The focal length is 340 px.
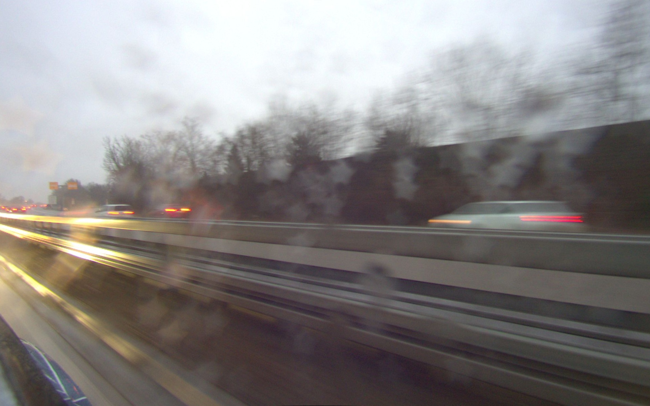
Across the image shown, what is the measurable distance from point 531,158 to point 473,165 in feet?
10.6

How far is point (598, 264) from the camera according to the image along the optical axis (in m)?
1.72

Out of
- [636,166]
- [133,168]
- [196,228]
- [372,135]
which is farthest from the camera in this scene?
[133,168]

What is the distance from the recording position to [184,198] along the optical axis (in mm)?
44002

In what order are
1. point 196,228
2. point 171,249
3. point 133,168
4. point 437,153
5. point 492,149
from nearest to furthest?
point 196,228 → point 171,249 → point 492,149 → point 437,153 → point 133,168

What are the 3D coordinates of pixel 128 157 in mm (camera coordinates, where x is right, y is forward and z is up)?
(-32865, 57842, 7458)

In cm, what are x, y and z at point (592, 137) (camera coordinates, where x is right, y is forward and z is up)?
(1500, 1858, 343)

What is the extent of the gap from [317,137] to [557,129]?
14962 mm

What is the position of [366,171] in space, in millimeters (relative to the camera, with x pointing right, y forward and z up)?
(3178, 22974, 1992)

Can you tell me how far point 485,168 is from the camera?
2116 centimetres

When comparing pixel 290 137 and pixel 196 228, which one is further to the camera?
pixel 290 137

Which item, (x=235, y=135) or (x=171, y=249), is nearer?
(x=171, y=249)

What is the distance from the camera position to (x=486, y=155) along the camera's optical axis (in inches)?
754

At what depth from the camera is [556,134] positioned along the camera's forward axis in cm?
1950

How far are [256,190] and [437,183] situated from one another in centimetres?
1760

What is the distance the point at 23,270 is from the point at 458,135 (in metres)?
20.8

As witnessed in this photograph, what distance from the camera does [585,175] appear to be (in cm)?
1836

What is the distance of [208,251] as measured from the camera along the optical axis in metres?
10.4

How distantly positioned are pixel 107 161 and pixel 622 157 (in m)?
76.1

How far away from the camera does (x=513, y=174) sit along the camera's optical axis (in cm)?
2013

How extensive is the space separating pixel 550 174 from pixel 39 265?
2369 centimetres

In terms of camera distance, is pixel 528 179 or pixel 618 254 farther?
pixel 528 179

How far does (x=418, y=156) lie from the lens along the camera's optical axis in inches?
911
